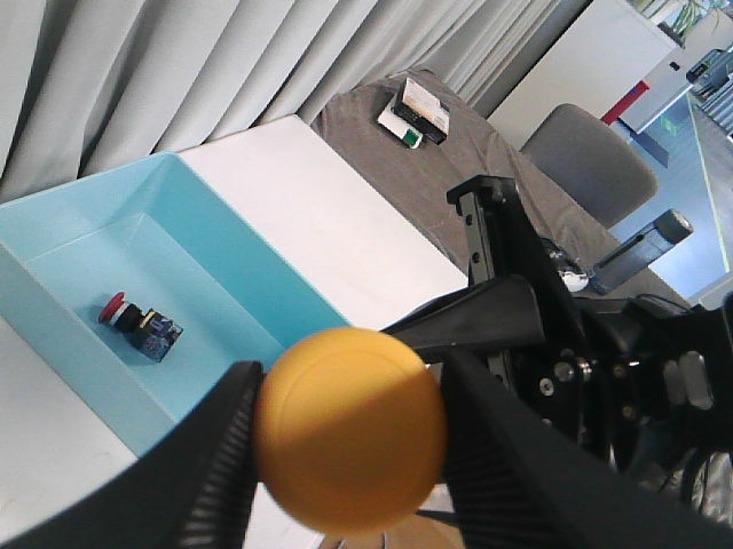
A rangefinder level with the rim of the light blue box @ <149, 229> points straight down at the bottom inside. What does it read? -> approximately 99 mm
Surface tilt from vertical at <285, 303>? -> approximately 3 deg
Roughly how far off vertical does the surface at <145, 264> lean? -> approximately 88 deg
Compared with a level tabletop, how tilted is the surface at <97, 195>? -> approximately 88 deg
